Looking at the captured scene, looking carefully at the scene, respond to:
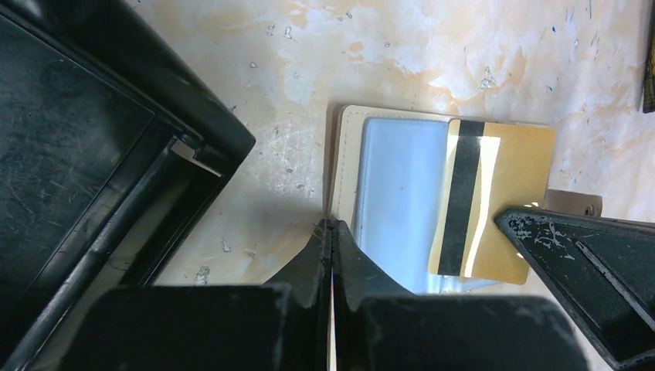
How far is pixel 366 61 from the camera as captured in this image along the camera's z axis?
146 millimetres

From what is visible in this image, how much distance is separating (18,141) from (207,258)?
0.228 ft

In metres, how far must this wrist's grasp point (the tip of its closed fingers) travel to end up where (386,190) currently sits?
0.033

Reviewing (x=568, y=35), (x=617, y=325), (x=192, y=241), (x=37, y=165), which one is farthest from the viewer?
(x=568, y=35)

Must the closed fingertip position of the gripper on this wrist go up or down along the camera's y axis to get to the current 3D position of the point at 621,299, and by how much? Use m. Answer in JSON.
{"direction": "down", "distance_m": 0.033}

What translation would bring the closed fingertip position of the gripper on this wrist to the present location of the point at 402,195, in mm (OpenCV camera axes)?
(35, -15, 16)

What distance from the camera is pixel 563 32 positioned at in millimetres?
202

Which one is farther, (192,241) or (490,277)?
(490,277)

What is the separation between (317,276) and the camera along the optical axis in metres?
0.085

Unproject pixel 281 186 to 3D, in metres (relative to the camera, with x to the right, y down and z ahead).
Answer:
(-0.021, 0.000, 0.140)

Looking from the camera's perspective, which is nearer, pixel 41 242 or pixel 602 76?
pixel 41 242

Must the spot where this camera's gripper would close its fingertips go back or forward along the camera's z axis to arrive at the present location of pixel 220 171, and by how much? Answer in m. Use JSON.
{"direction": "back", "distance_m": 0.057}

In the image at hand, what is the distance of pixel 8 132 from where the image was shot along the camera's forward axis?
96mm

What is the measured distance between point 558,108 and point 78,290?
260mm

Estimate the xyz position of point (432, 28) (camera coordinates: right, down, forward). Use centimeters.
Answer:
(4.7, -7.5, 15.8)

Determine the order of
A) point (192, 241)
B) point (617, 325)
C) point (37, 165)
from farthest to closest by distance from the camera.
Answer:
1. point (617, 325)
2. point (192, 241)
3. point (37, 165)

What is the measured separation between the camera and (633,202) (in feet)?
0.955

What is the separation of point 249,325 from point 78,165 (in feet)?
0.348

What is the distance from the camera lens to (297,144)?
0.457 ft

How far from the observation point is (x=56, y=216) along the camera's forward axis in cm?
10.5

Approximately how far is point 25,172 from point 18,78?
27 mm

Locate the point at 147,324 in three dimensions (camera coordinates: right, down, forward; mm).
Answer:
(-17, 13, 31)

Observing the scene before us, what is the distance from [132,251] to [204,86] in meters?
0.048

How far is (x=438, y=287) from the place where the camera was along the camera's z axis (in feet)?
0.616

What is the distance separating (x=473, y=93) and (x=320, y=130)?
0.092 metres

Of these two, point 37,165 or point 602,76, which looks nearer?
point 37,165

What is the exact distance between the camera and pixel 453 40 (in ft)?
0.542
